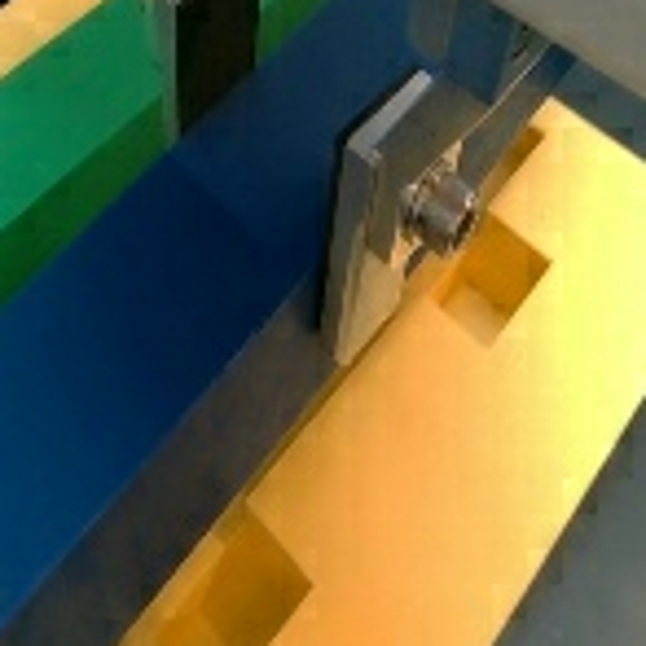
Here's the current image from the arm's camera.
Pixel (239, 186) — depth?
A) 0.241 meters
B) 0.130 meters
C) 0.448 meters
B
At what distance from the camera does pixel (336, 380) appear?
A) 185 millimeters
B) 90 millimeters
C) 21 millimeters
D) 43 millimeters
A
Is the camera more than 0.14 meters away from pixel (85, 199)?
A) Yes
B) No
A
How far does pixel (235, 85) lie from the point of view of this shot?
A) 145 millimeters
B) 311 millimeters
A
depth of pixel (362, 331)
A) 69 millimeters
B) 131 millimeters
B
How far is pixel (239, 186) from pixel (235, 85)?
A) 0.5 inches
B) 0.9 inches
B
